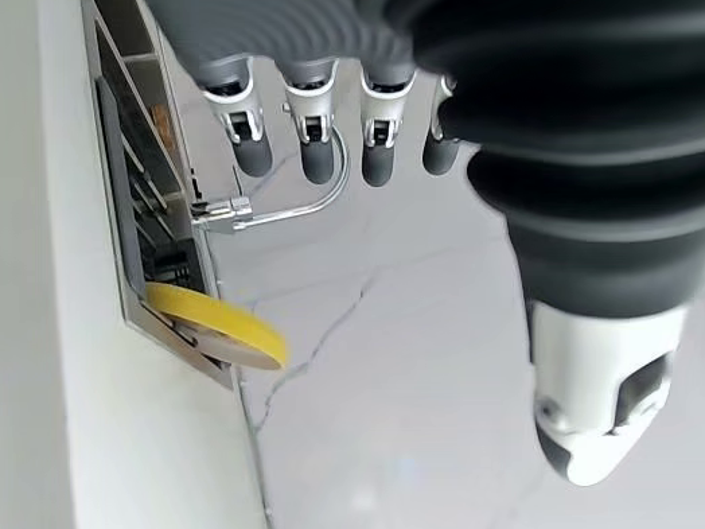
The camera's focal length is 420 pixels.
Question: Determine the distance from point [221, 175] to point [373, 0]. Give it in millimetres. A rough figure will do. Format: JSON
Answer: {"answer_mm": 860}

Question: Determine the distance from point [518, 435] to point [110, 415]. Give it in millimetres. A rough figure will do. Format: JSON
Answer: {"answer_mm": 682}

Question: Determine the distance from point [471, 245] to point [633, 448]. Give it in millimetres. A rough figure will do. Format: JSON
Answer: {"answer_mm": 480}

Question: Which of point [518, 435] and point [221, 175] is at the greater distance from the camera? Format: JSON
Answer: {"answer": "point [221, 175]"}

Question: Guess how far point [633, 448] is from the lens. Give it in millimetres. A rough figure will do. Format: JSON
Answer: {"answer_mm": 718}

Question: Along the viewing direction, how far away is point [471, 245]? Give it in millimetres. A rough figure will do. Format: JSON
Answer: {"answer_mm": 868}

Question: camera to point [373, 0] distance pls
Give it in millimetres. A rough figure will do. Format: JSON
Answer: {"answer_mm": 66}

Question: I wonder if point [110, 415] is further away from the camera than point [193, 24]. Format: JSON
Answer: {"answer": true}

